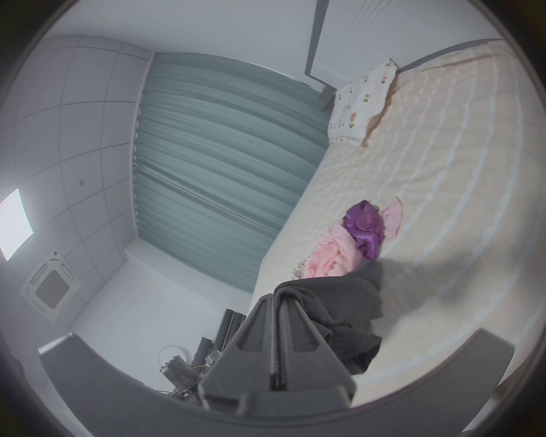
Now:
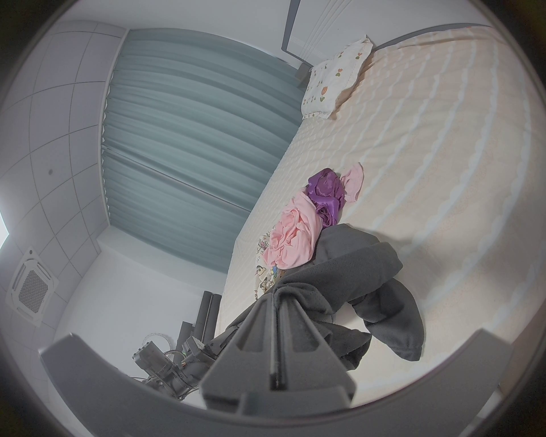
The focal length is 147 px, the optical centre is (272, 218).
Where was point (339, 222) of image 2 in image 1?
[378, 257]
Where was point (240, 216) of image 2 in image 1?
[267, 236]
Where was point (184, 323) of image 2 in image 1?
[204, 339]
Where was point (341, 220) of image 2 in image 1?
[380, 255]
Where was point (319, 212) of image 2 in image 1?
[359, 248]
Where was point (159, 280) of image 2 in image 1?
[182, 294]
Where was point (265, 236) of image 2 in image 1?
[299, 265]
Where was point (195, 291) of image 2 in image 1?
[217, 308]
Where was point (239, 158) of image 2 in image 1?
[267, 181]
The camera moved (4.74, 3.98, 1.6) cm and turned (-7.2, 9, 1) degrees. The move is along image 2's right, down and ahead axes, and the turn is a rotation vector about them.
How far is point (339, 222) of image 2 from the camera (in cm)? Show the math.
Same point in image 1: (378, 257)
Lens distortion: too large to triangulate
Depth by eye ≈ 32.8 cm
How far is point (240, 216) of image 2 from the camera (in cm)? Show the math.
Same point in image 1: (267, 236)
Lens distortion: small
With the camera's turn undone = (267, 236) rotated by (7.2, -9, -1) degrees = (244, 218)
Disparity in x = 244 - 240 = 4 px, too small to triangulate
Depth by eye ≈ 205.2 cm
